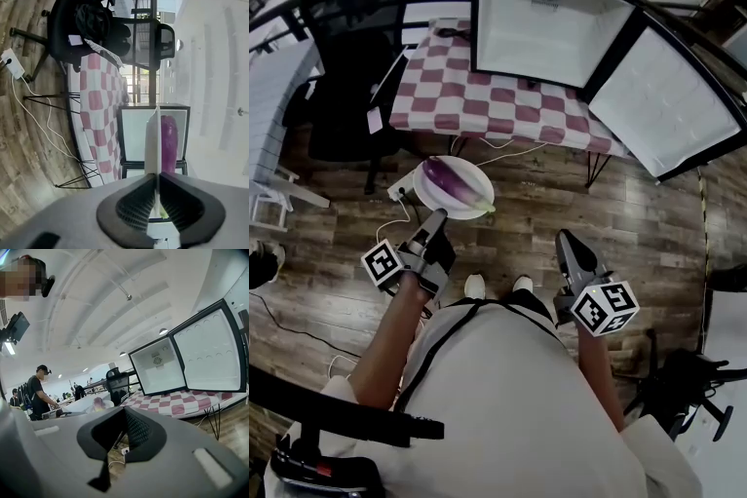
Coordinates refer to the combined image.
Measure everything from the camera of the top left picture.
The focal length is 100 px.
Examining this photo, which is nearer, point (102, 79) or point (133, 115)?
point (102, 79)

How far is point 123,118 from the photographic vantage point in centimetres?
70.9

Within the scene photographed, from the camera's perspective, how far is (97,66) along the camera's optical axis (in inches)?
17.75

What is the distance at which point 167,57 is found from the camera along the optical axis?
0.797m

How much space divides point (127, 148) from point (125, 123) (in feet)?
0.643

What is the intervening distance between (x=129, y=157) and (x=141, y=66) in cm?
81.9

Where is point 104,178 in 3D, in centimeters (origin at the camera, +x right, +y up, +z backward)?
(-13.7, -33.2, -60.8)

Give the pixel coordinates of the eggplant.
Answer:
[169,141]

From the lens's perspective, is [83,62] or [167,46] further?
[167,46]

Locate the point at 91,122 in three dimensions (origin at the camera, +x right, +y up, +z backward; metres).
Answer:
(-0.165, 0.010, -0.519)

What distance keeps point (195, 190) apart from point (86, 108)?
0.519 m

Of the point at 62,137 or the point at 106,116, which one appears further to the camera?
the point at 62,137

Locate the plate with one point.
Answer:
(152, 147)

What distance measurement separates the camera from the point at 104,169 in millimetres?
590

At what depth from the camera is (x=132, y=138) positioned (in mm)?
737

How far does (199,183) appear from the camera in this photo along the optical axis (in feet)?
0.197

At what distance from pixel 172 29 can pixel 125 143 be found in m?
1.134

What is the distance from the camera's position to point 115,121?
2.379 ft

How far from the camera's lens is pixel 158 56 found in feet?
2.679
